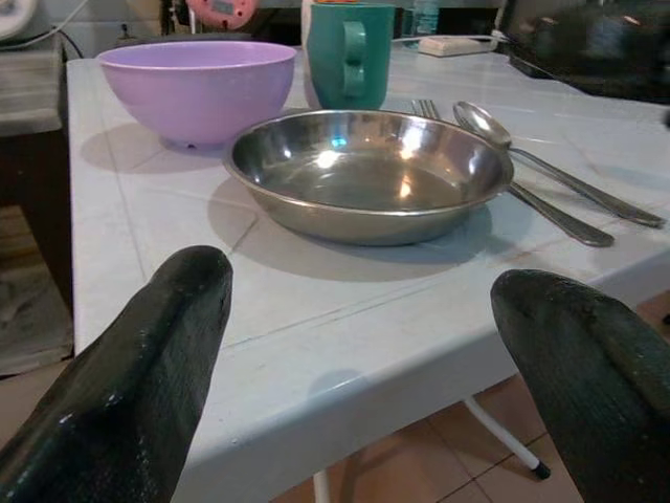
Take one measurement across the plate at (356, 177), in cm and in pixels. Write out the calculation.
Real size: about 13.8 cm
Opposite edges: (229, 173), (509, 183)
Apparent size = sqrt((509 - 229)^2 + (183 - 173)^2) = 280 px
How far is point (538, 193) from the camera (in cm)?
26.1
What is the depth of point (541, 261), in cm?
20.5
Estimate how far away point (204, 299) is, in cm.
8.1
